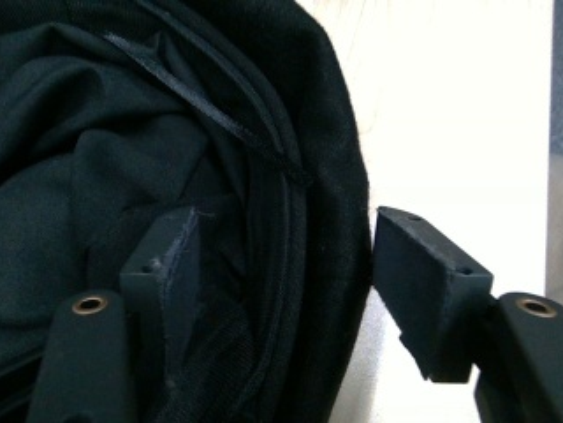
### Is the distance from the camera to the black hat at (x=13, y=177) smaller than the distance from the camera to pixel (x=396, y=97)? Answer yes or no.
Yes

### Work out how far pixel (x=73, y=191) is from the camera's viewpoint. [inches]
Around 3.8 in

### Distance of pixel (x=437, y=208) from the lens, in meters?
Around 0.146 m

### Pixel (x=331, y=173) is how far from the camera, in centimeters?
Around 10.3 cm

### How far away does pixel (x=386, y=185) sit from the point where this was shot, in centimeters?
Around 14.9 cm

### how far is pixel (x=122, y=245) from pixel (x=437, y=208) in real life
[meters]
Around 0.111 m

